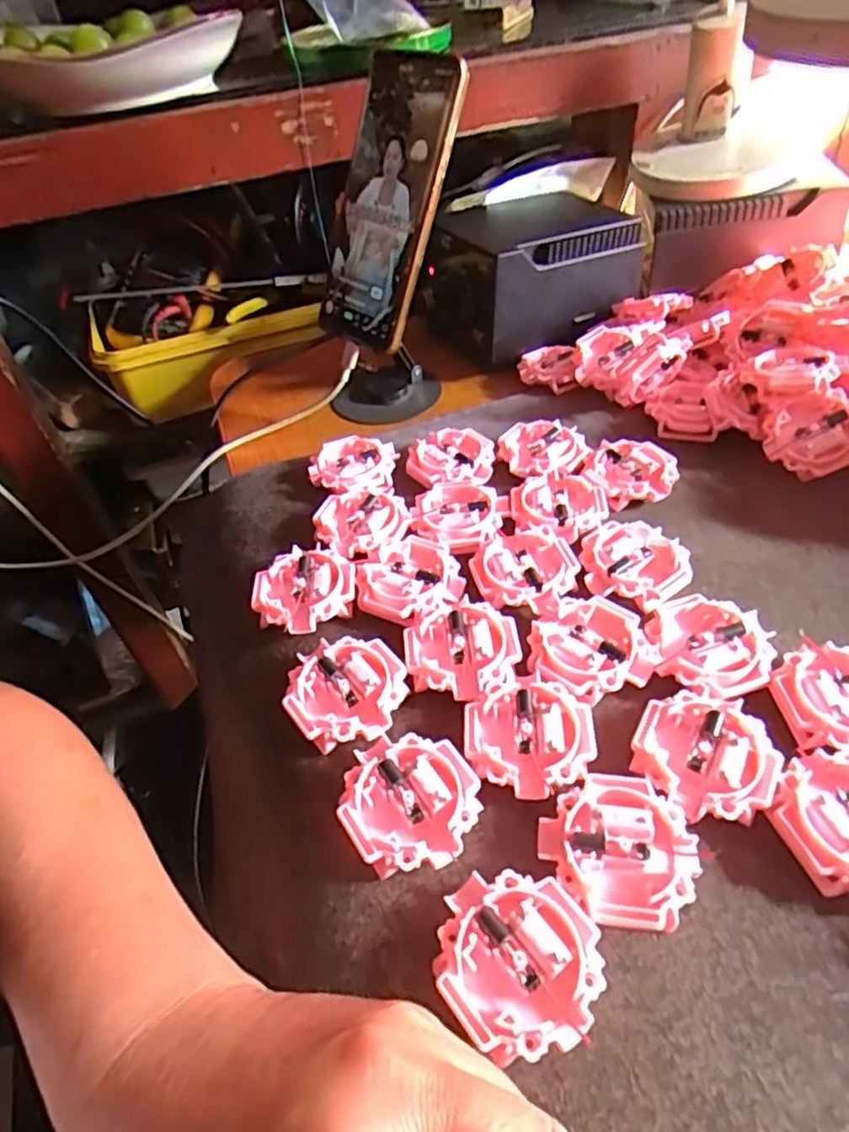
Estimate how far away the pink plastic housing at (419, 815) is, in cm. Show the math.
Edges: (337, 806), (482, 806)
Physical size parallel to the image plane ≈ 5.7 cm
Apparent size = 482 − 337 = 145 px
Focal length ≈ 660 px
Depth = focal length × physical size ÷ apparent size = 660 × 5.7 ÷ 145 = 25.9 cm
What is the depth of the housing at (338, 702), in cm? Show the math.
Edges: (284, 694), (408, 694)
Physical size parallel to the image plane ≈ 5.6 cm
Apparent size = 408 − 284 = 124 px
Depth = focal length × physical size ÷ apparent size = 660 × 5.6 ÷ 124 = 29.8 cm
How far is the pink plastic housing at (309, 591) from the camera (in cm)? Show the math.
Edges: (251, 592), (355, 591)
Physical size parallel to the image plane ≈ 5.5 cm
Apparent size = √((355 − 251)² + (592 − 591)²) = 104 px
Depth = focal length × physical size ÷ apparent size = 660 × 5.5 ÷ 104 = 34.9 cm
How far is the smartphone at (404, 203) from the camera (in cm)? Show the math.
Edges: (424, 52), (356, 345)
Physical size parallel to the image plane ≈ 19.0 cm
Apparent size = √((424 − 356)² + (345 − 52)²) = 301 px
Depth = focal length × physical size ÷ apparent size = 660 × 19.0 ÷ 301 = 41.7 cm
